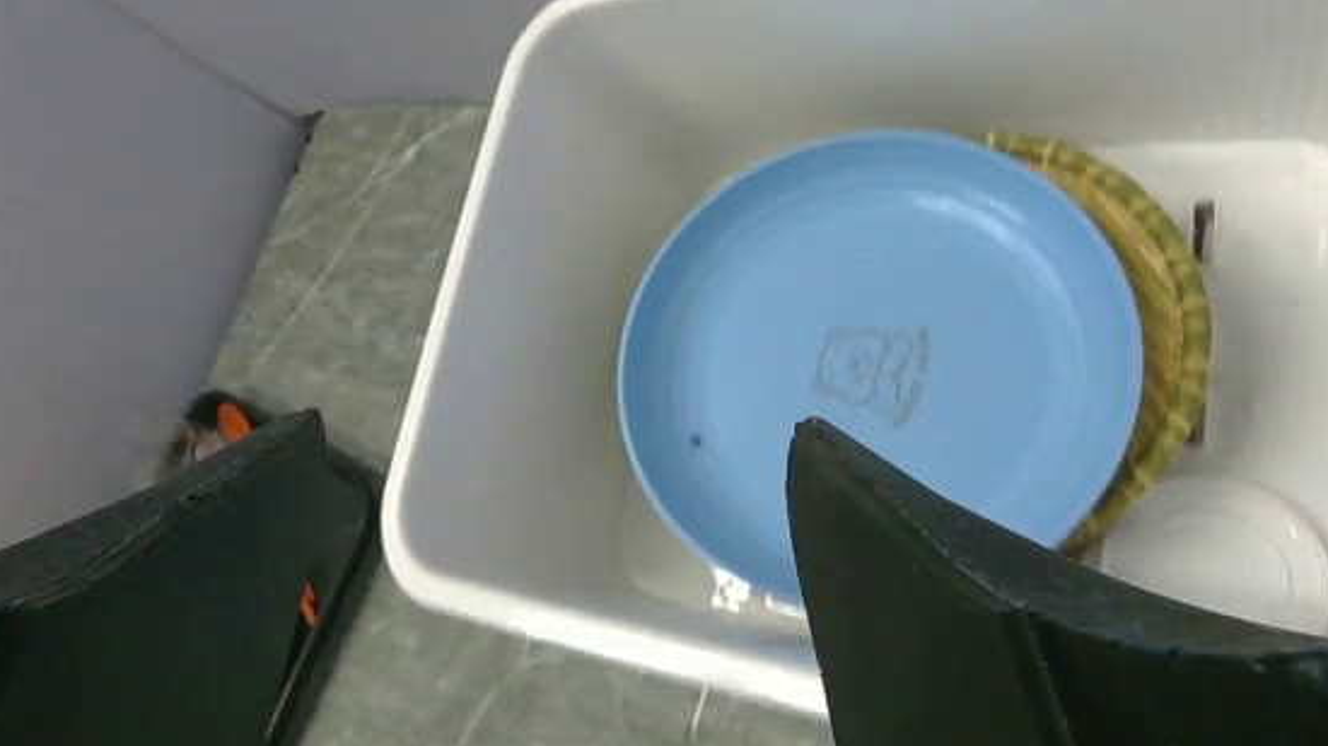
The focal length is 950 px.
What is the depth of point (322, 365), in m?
0.706
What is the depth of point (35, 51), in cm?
68.8
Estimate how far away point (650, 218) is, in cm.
50.3
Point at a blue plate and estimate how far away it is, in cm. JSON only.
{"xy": [894, 283], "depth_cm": 39.9}
